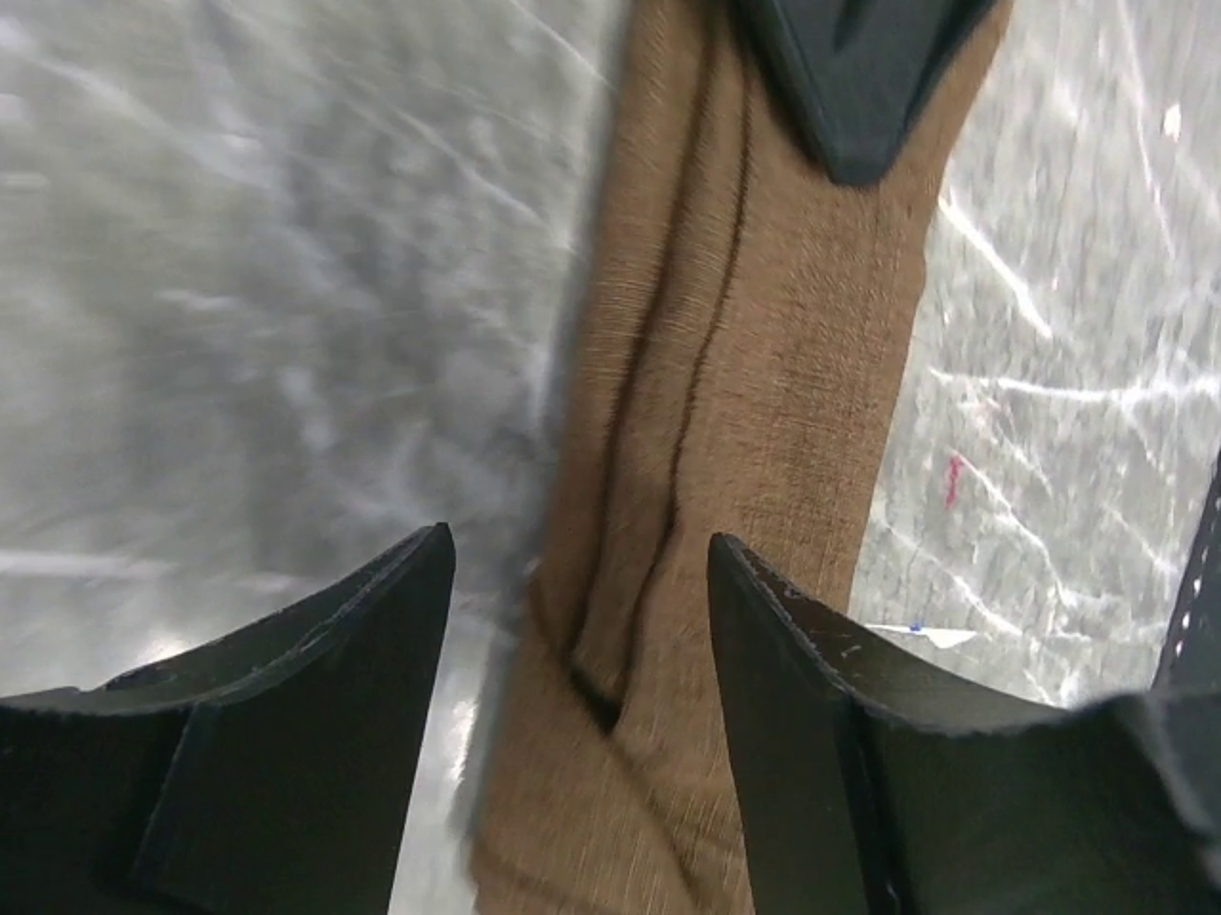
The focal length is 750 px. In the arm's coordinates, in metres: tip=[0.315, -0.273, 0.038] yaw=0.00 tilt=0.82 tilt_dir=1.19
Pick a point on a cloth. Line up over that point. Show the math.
Cloth: at (748, 332)
Where the gripper would land: (547, 528)
Error right in the picture ≈ 0.046 m
Error up in the picture ≈ 0.044 m
Picture right, in the arm's axes = (cos(yaw), sin(yaw)) = (cos(0.00), sin(0.00)) = (1.000, 0.000)
Picture up, in the arm's axes = (-sin(yaw), cos(yaw)) = (0.000, 1.000)
Move = error right × picture right + error up × picture up = 0.046 × (1.000, 0.000) + 0.044 × (0.000, 1.000) = (0.046, 0.044) m
New position = tip + move = (0.315, -0.273) + (0.046, 0.044) = (0.361, -0.229) m
Length of the move = √(0.046² + 0.044²) = 0.064 m
Lined up before the move (within 0.02 m)? 0.064 ≥ 0.02, so no
